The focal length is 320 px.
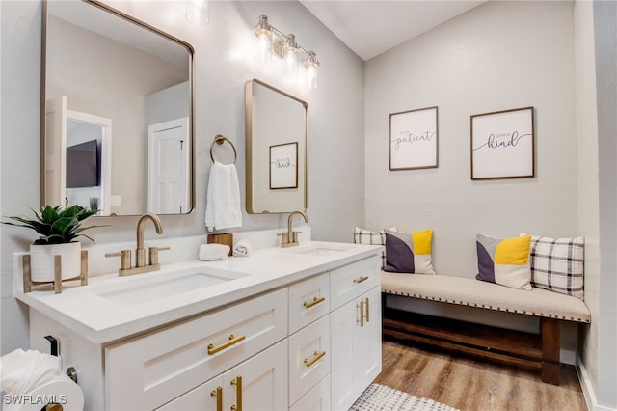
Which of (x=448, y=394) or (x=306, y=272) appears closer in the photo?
(x=306, y=272)

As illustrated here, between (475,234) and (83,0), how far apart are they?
2.84 m

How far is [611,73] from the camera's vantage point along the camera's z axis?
1646 mm

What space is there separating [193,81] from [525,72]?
2476 millimetres

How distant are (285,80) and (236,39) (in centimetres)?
47

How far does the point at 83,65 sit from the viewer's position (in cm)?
112

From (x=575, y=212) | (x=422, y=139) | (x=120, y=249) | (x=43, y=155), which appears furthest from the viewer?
(x=422, y=139)

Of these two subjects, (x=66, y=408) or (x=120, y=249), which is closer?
(x=66, y=408)

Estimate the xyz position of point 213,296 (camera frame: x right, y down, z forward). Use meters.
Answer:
(-0.26, 0.25, 0.88)

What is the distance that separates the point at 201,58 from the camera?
154 centimetres

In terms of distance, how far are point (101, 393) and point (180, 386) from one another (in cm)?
18

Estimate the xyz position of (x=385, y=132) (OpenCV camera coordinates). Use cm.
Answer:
(74, -70, 310)

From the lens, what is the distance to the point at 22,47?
1001 millimetres

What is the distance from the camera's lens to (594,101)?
68.6 inches

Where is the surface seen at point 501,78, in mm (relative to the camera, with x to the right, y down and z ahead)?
(1550, -1017, 2578)

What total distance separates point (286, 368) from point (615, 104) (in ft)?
6.67

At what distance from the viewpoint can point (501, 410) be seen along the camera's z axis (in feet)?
5.72

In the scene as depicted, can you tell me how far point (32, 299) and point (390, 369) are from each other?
204 cm

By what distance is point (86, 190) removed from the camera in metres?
1.12

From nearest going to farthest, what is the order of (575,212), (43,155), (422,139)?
(43,155), (575,212), (422,139)

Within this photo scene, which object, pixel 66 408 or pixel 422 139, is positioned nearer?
pixel 66 408

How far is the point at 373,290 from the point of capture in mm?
1871

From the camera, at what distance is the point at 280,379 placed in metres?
1.13
